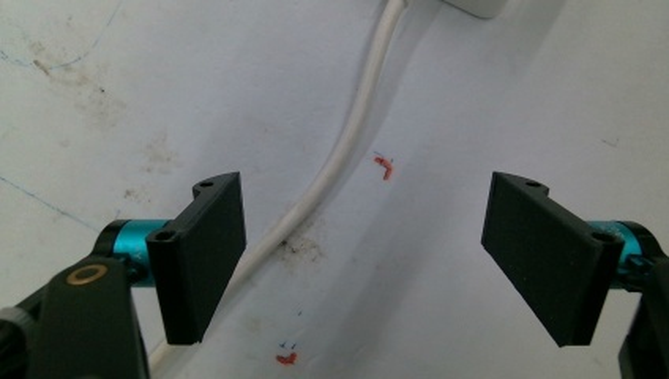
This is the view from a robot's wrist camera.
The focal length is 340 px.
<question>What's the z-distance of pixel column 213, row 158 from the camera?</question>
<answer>roughly 16.1cm</answer>
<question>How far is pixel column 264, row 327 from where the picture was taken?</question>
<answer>roughly 15.6cm</answer>
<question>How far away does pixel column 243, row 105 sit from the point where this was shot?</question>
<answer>roughly 16.2cm</answer>
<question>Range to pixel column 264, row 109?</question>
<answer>roughly 16.1cm</answer>
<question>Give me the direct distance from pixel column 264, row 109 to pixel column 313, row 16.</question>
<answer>roughly 5.0cm</answer>
